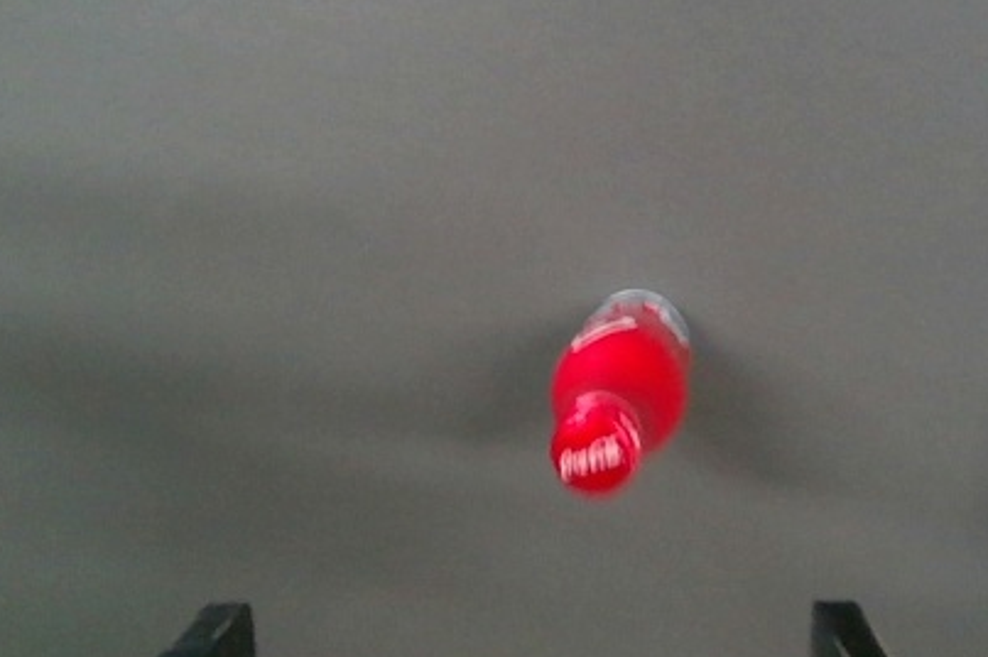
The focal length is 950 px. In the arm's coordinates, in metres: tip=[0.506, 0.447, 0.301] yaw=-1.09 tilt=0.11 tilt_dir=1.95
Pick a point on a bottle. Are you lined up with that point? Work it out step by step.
Bottle: pixel (616, 391)
Going straight down, the gripper lands at: (601, 414)
Error right in the image ≈ 0.003 m
Error up in the image ≈ 0.002 m
Image right, in the arm's axes = (cos(yaw), sin(yaw)) = (cos(-1.09), sin(-1.09)) = (0.462, -0.887)
Image up, in the arm's axes = (-sin(yaw), cos(yaw)) = (0.887, 0.462)
Move = error right · image right + error up · image up = 0.003 · (0.462, -0.887) + 0.002 · (0.887, 0.462) = (0.003, -0.002) m
Target = tip + move = (0.506, 0.447) + (0.003, -0.002) = (0.509, 0.445) m
Distance to move = √(0.003² + (-0.002)²) = 0.004 m
Lined up (within 0.02 m)? 0.004 < 0.02, so yes
